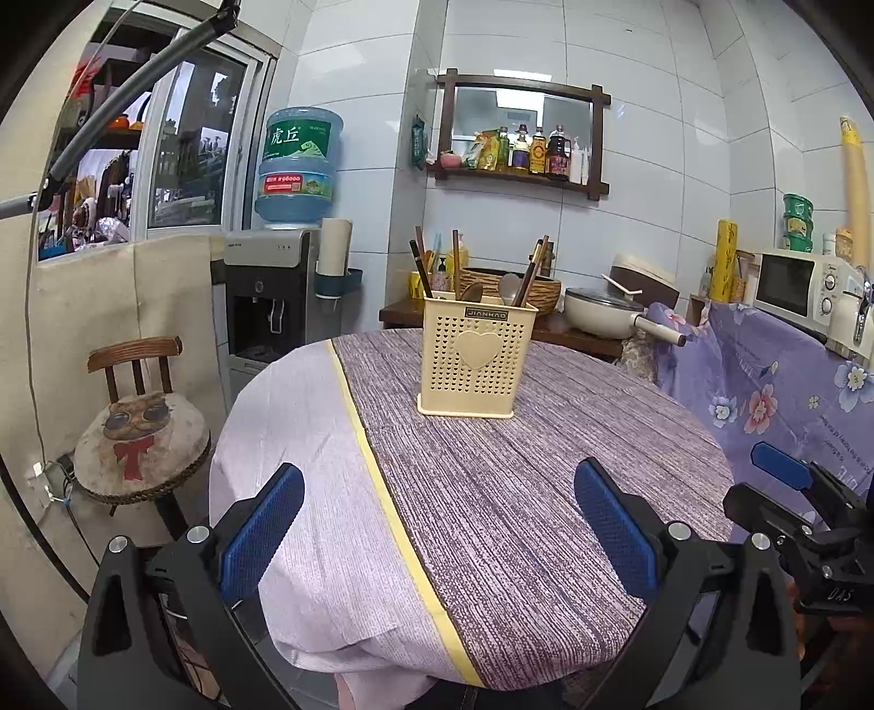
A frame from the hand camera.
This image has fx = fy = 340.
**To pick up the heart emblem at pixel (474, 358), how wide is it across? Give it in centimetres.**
The heart emblem at pixel (474, 358) is approximately 5.0 centimetres in width.

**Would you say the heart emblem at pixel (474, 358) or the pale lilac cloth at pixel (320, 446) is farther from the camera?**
Of the two, the heart emblem at pixel (474, 358) and the pale lilac cloth at pixel (320, 446), the farther is the heart emblem.

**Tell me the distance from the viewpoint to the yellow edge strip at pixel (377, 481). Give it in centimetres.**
The depth of the yellow edge strip at pixel (377, 481) is 30.7 centimetres.

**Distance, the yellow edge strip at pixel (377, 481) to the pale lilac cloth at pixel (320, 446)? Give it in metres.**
The distance from the yellow edge strip at pixel (377, 481) to the pale lilac cloth at pixel (320, 446) is 0.084 metres.

